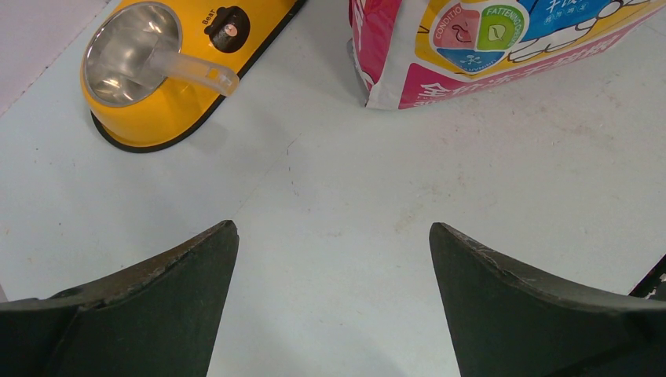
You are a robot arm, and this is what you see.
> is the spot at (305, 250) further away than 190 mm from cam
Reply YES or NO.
YES.
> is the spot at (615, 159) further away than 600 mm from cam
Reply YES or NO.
NO.
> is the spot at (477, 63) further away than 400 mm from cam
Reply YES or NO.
NO.
